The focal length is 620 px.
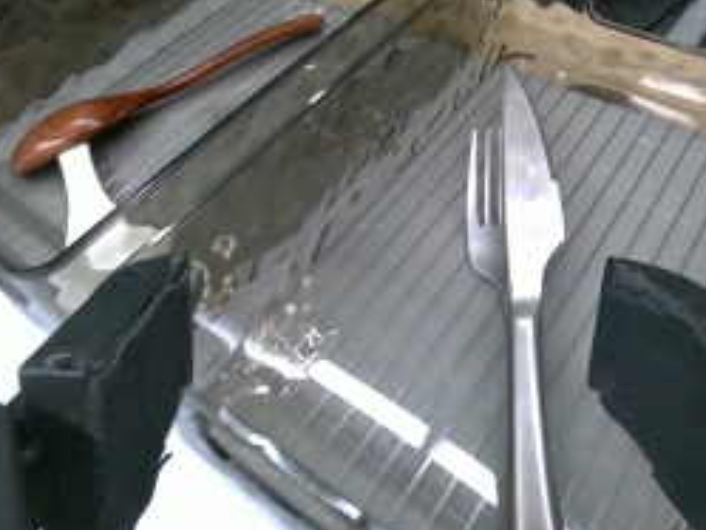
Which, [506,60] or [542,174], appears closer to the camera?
[542,174]

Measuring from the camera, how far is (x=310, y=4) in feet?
1.199

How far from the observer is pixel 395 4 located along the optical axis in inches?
9.29

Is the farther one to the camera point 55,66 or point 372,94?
point 55,66

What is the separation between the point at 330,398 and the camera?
8.53 inches

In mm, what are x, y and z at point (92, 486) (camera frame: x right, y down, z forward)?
(-28, 24, 66)

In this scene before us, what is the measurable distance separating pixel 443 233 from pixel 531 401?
0.077 m

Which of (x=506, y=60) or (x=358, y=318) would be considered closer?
(x=358, y=318)

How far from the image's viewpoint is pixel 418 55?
0.258 meters

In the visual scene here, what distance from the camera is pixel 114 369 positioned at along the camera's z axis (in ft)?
0.221

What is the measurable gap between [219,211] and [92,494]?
5.47 inches

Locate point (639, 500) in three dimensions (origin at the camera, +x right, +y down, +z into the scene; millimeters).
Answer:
(88, 72, 194)

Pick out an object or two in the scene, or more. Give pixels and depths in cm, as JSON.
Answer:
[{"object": "knife", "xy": [525, 333], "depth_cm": 22.0}]

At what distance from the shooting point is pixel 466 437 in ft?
0.679

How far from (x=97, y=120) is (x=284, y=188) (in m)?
0.125

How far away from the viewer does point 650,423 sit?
0.088m

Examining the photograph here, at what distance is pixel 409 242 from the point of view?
0.828 feet

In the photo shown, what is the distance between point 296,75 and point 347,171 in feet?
0.170
